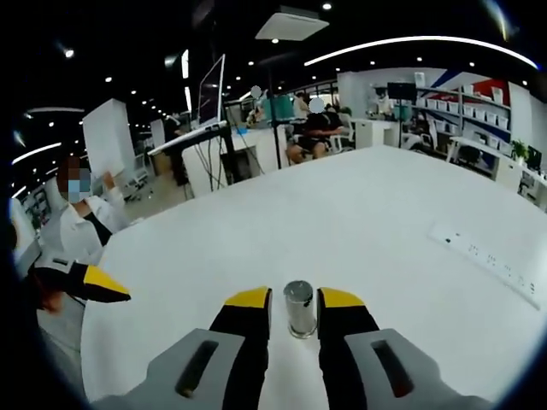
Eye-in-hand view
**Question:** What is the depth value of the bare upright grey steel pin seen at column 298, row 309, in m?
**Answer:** 0.108 m

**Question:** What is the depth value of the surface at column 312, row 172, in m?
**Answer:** 0.505 m

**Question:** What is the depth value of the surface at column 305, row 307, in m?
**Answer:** 0.108 m

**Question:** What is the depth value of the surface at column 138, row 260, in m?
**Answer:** 0.237 m

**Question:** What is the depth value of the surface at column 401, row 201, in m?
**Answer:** 0.310 m

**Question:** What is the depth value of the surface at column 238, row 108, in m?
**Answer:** 3.857 m

